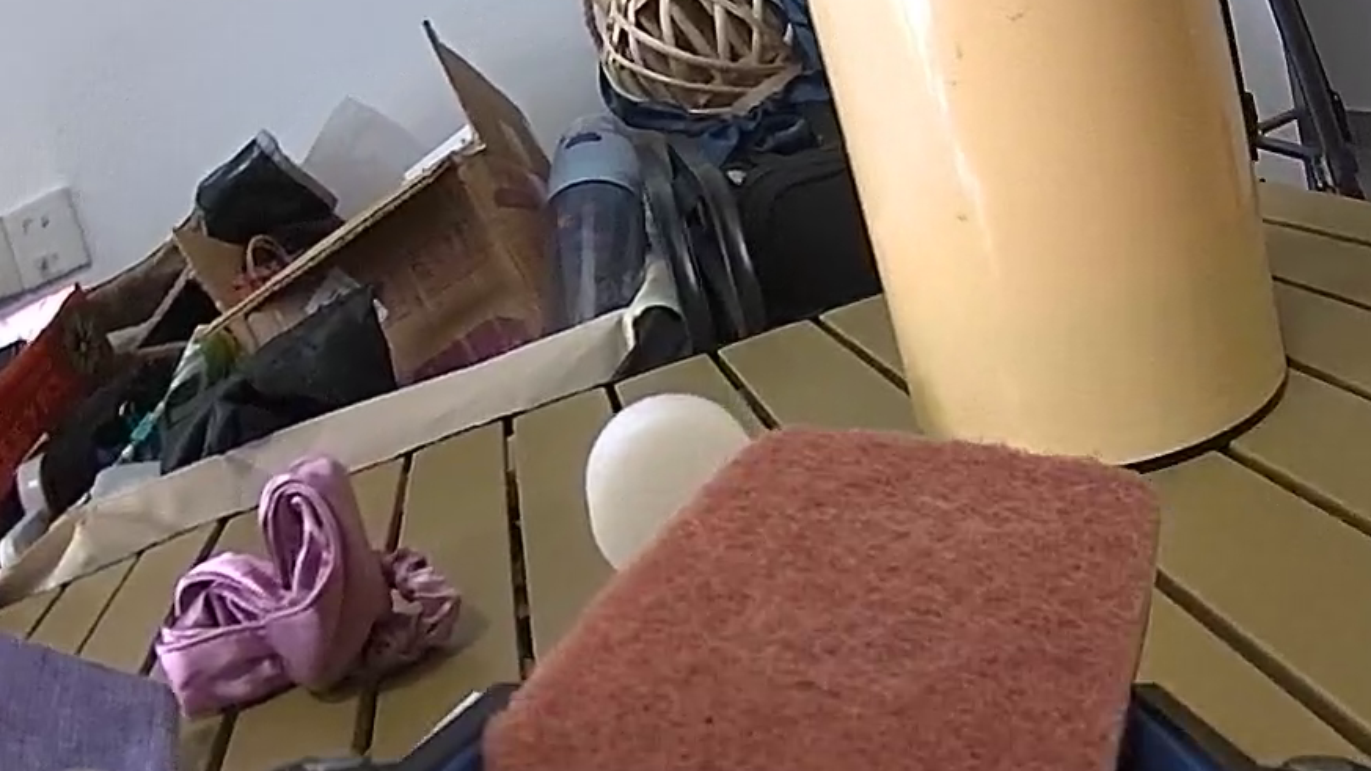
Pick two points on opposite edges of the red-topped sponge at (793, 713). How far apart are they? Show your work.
Actual size ≈ 6.0 cm
Edge pixels: (537, 671), (1112, 767)
Size in pixels = √((1112 - 537)² + (767 - 671)²) = 583 px
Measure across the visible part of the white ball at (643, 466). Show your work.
Actual size ≈ 5.5 cm
Edge pixels: (591, 520), (710, 399)
Size in pixels = √((710 - 591)² + (520 - 399)²) = 170 px
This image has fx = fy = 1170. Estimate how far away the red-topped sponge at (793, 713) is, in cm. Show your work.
Depth = focal length · actual size / size in pixels = 1170 · 6.0 / 583 = 12.0 cm
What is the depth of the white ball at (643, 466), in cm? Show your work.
Depth = focal length · actual size / size in pixels = 1170 · 5.5 / 170 = 37.9 cm
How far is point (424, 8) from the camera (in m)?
1.057
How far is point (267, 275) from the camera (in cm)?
91.2
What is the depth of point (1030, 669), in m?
0.120
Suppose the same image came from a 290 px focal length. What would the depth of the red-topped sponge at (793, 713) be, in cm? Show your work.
Depth = focal length · actual size / size in pixels = 290 · 6.0 / 583 = 3.0 cm
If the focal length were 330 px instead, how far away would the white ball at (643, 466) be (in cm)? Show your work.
Depth = focal length · actual size / size in pixels = 330 · 5.5 / 170 = 10.7 cm
